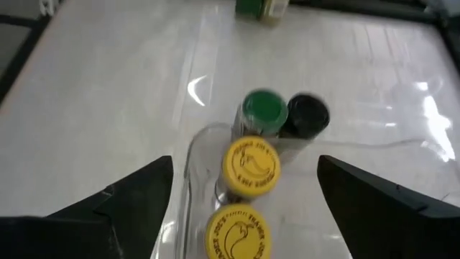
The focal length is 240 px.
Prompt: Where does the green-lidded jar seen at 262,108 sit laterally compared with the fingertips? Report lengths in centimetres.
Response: That's 2.2 cm right.

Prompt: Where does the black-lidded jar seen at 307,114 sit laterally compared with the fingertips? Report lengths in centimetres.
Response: That's 6.7 cm right.

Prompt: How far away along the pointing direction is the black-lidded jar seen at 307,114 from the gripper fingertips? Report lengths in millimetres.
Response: 125 mm or so.

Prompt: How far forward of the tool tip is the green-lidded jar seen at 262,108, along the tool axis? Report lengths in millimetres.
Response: Around 121 mm forward.

